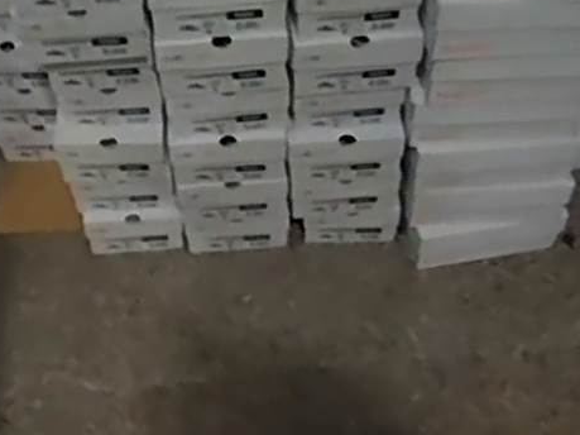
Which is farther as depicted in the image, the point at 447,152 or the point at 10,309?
the point at 10,309

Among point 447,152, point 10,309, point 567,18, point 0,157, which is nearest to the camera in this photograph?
point 567,18

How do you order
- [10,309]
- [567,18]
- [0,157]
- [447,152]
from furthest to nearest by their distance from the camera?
[0,157]
[10,309]
[447,152]
[567,18]

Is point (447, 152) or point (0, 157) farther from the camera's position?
point (0, 157)

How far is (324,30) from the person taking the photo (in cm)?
126.0

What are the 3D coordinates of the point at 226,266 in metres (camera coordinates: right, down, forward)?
(-0.118, 0.089, 1.644)

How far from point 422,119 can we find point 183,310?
54.9 centimetres

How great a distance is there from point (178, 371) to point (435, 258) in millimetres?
504

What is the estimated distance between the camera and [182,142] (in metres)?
1.428

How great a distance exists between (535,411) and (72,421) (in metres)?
0.768

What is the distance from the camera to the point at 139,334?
61.77 inches

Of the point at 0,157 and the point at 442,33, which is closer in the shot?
the point at 442,33

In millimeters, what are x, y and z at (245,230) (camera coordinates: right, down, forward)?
(-81, 23, 1614)

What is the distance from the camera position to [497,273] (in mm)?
1631

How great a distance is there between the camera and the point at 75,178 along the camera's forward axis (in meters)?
1.514

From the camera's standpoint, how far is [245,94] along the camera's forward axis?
4.450ft

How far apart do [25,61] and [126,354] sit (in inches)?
21.85

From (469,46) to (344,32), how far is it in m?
0.179

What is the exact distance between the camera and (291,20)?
1252mm

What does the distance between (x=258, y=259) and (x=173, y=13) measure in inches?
22.53

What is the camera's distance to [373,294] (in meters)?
1.602

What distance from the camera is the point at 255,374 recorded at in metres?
1.534

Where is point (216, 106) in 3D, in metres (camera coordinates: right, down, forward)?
(-0.114, -0.173, 1.371)
